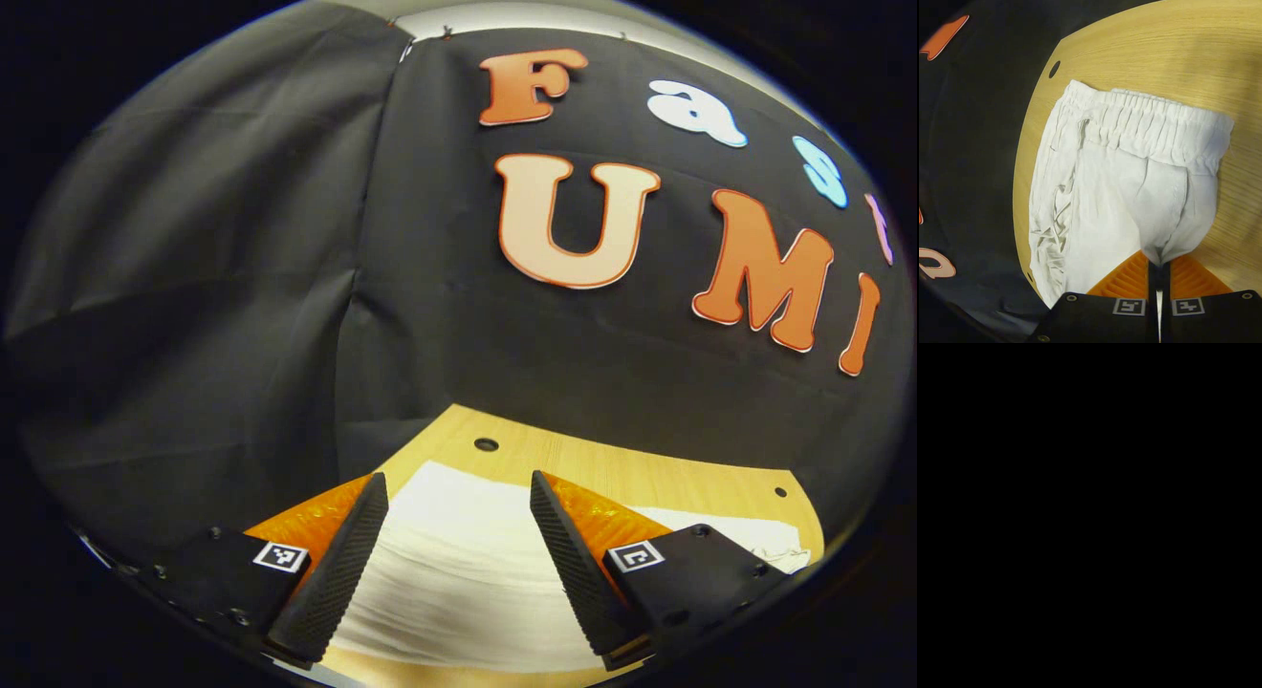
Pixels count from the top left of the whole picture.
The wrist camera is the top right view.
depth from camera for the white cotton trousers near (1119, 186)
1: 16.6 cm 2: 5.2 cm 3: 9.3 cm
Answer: 1: 16.6 cm
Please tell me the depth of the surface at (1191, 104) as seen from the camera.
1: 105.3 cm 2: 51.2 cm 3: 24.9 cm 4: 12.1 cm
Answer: 4: 12.1 cm
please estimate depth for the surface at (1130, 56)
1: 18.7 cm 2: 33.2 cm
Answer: 1: 18.7 cm
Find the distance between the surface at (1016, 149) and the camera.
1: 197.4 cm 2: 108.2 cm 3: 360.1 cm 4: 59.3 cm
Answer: 4: 59.3 cm
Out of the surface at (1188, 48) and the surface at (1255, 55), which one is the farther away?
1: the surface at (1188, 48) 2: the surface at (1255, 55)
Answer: 1: the surface at (1188, 48)
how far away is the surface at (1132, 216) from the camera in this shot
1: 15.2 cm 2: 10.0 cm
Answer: 1: 15.2 cm
